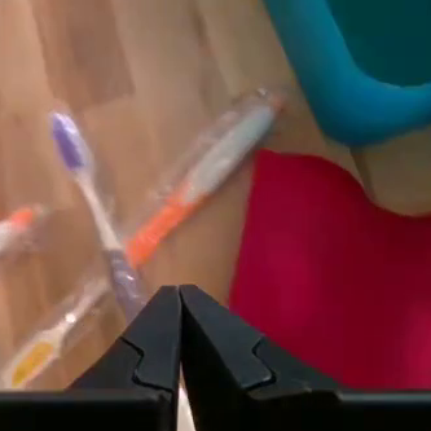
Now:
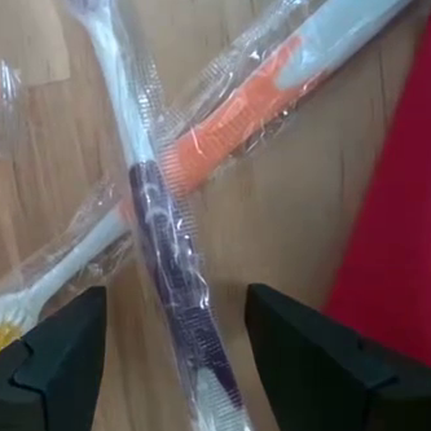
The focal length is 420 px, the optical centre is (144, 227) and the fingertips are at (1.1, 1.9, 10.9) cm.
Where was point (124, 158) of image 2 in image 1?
[102, 246]
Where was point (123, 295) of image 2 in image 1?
[110, 327]
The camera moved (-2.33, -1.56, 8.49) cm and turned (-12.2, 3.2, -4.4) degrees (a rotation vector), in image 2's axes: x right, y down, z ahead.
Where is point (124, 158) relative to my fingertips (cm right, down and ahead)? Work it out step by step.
In image 1: (102, 246)
Lens distortion: small
Without the rotation = (102, 246) rotated by (12.2, -3.2, 4.4) degrees = (79, 151)
Parallax in x = 79 − 124 = -45 px
Pixels from centre = 79 − 144 = -65 px
Depth = (focal length × move right − pixels from centre × move ahead) ÷ parallax = (420 × (-2.33) − (-65) × 8.49) ÷ (-45) = (-978.6 − (-551.85)) ÷ (-45) = -426.75 ÷ (-45) = 9.5 cm
Right of the camera = (x − centre x) × depth ÷ focal length = (124 − 144) × 9.5 ÷ 420 = -0.5 cm
Down from the camera = (y − centre y) × depth ÷ focal length = (158 − 227) × 9.5 ÷ 420 = -1.6 cm
Offset = (right, down, depth) − fingertips = (-0.5, -1.6, 9.5) − (1.1, 1.9, 10.9) = (-1.6, -3.5, -1.4) cm
Between the fingers? no
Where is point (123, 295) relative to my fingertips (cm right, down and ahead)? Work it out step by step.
In image 1: (110, 327)
Lens distortion: small
Without the rotation = (110, 327) rotated by (12.2, -3.2, 4.4) degrees = (83, 232)
Parallax in y = 232 − 295 = -63 px
Pixels from centre = 232 − 227 = 5 px
Depth = (focal length × move down − pixels from centre × move ahead) ÷ parallax = (420 × (-1.56) − 5 × 8.49) ÷ (-63) = (-655.2 − 42.45) ÷ (-63) = -697.65 ÷ (-63) = 11.1 cm
Right of the camera = (x − centre x) × depth ÷ focal length = (123 − 144) × 11.1 ÷ 420 = -0.6 cm
Down from the camera = (y − centre y) × depth ÷ focal length = (295 − 227) × 11.1 ÷ 420 = 1.8 cm
Offset = (right, down, depth) − fingertips = (-0.6, 1.8, 11.1) − (1.1, 1.9, 10.9) = (-1.7, -0.1, 0.2) cm
Between the fingers? yes
